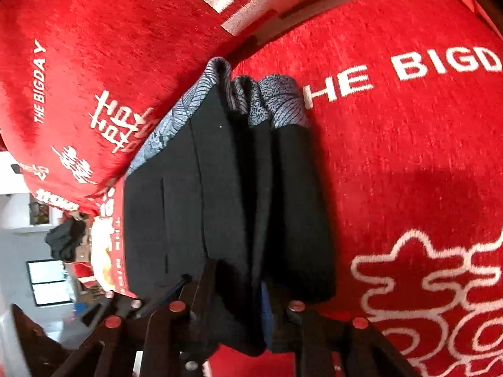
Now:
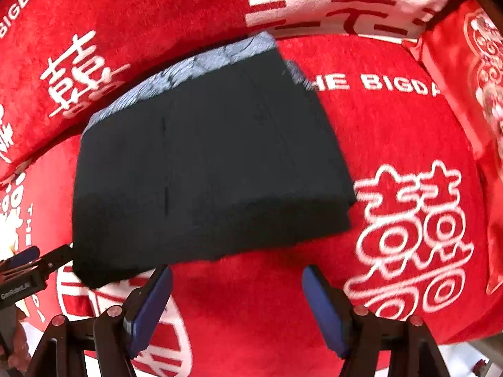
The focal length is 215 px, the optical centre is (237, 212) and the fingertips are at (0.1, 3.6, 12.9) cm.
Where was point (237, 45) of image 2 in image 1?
[188, 93]
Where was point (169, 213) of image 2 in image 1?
[167, 273]
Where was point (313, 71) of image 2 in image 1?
[321, 72]
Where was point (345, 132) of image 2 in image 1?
[357, 171]
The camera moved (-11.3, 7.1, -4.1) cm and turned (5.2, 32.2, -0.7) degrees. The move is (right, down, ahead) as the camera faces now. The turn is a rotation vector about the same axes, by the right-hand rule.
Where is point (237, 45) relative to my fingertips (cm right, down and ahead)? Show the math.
In image 1: (188, 93)
Lens distortion: large, but it has little effect on this depth
Corrected for the turn = (188, 93) rotated by (-5.2, -32.2, 0.7) degrees = (33, 79)
Disparity in x = 33 - 237 = -204 px
Pixels from centre = 33 - 237 = -204 px
Depth = (focal length * move right - pixels from centre * move ahead) / disparity = (215 * (-11.3) - (-204) * (-4.1)) / (-204) = (-2429.5 - 836.4) / (-204) = -3265.9 / (-204) = 16.0 cm
Right of the camera ≈ 0.0 cm
Down from the camera ≈ -16.1 cm
From the fingertips = (right, down, depth) - fingertips = (0.0, -16.1, 16.0) - (0.1, 3.6, 12.9) = (-0.1, -19.7, 3.1) cm
Between the fingers? no
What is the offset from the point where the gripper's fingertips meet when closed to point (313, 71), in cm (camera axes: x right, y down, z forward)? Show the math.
In image 1: (321, 72)
Lens distortion: large, but it has little effect on this depth
Corrected for the turn = (321, 72) rotated by (-5.2, -32.2, 0.7) degrees = (196, 105)
Disparity in x = 196 - 313 = -117 px
Pixels from centre = 196 - 237 = -41 px
Depth = (focal length * move right - pixels from centre * move ahead) / disparity = (215 * (-11.3) - (-41) * (-4.1)) / (-117) = (-2429.5 - 168.1) / (-117) = -2597.6 / (-117) = 22.2 cm
Right of the camera ≈ 9.9 cm
Down from the camera ≈ -18.4 cm
From the fingertips = (right, down, depth) - fingertips = (9.9, -18.4, 22.2) - (0.1, 3.6, 12.9) = (9.8, -22.0, 9.3) cm
Between the fingers? no
